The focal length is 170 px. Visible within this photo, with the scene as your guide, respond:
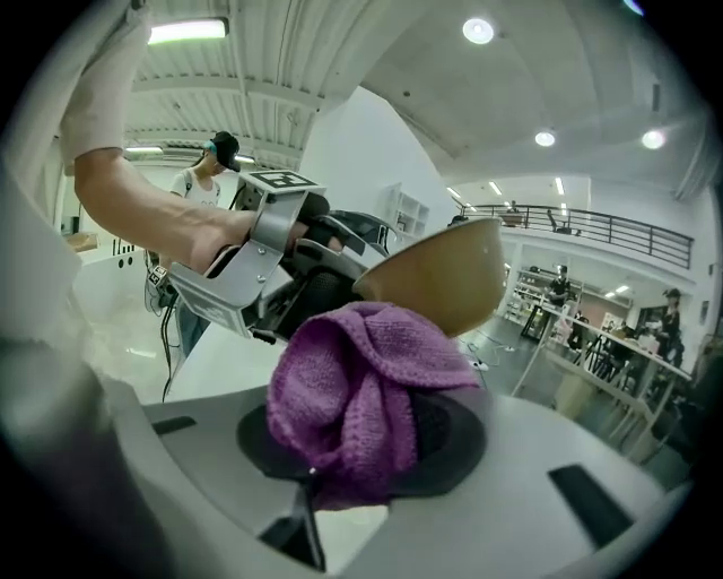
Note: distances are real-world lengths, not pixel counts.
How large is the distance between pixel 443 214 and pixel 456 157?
161.65 inches

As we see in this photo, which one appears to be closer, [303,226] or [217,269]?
[217,269]

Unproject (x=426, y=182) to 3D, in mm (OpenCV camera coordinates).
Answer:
(1135, -1824, 2651)

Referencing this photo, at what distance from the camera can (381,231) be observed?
4.309ft

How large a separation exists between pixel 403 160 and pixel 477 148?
4.308 m

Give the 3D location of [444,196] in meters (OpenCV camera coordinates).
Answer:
(1.630, -1.771, 2.965)

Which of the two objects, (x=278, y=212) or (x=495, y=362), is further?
(x=495, y=362)

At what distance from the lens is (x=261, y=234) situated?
0.369ft

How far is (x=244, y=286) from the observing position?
0.095 meters

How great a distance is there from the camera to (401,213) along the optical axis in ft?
8.221

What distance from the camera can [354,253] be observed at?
13.3cm

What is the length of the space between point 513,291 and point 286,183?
17.964 ft

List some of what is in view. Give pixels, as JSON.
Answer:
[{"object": "cloth", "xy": [362, 391]}, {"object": "bowl", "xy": [441, 277]}]

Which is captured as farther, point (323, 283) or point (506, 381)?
point (506, 381)

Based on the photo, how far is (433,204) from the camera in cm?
281.7

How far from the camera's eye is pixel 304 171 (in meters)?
1.418

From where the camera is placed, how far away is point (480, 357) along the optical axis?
1.498 meters

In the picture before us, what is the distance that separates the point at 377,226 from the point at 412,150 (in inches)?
89.22
